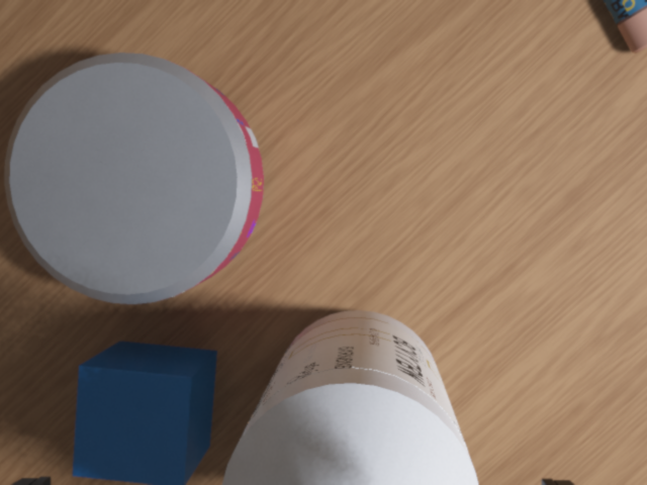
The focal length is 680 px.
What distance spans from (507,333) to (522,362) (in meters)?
0.012

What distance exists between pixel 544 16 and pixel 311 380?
16.4 cm

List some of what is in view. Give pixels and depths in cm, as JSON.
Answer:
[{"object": "can", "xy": [132, 178], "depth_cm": 22.9}, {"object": "cube", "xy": [144, 413], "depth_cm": 23.1}, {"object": "bottle", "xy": [353, 412], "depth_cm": 15.7}]

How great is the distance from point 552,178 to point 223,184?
0.399 feet

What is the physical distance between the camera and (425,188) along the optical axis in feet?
0.843

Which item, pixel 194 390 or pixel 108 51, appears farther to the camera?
pixel 108 51

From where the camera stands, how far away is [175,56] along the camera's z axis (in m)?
0.260

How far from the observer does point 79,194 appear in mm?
230

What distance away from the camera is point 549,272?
256mm

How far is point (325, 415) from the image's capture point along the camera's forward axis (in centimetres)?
15.7

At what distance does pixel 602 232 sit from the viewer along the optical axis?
25.3 centimetres

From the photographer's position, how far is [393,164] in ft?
0.843

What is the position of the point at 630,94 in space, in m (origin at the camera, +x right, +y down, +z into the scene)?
(0.113, -0.055, 0.249)

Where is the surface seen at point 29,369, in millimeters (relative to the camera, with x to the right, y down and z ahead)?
(-116, 50, 273)

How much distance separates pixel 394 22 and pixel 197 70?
0.076 m

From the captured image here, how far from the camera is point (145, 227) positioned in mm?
230

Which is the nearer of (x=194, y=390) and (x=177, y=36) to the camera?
(x=194, y=390)
